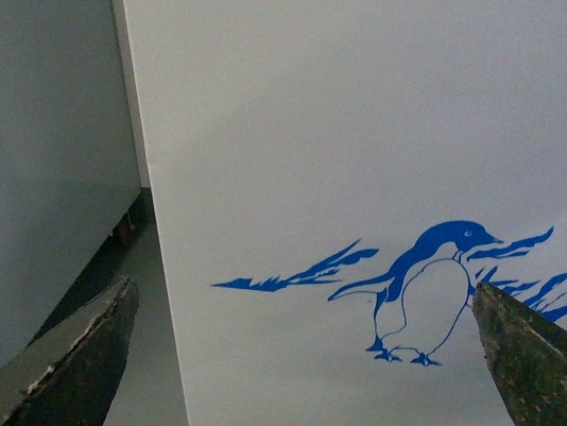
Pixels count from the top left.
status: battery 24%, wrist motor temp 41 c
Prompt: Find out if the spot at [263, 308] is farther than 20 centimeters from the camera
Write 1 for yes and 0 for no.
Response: 1

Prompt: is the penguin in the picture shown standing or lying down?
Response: standing up

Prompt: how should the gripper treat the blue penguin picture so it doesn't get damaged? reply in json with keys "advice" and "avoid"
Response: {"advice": "touch it lightly, if at all", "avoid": "scraping the fingers across it"}

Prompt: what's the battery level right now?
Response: the battery is at 24%.

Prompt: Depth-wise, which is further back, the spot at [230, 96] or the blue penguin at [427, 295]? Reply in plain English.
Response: The blue penguin at [427, 295], it's more distant.

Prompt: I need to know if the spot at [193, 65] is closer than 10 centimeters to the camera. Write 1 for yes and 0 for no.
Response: 0

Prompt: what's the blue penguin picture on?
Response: it's on a flat white panel.

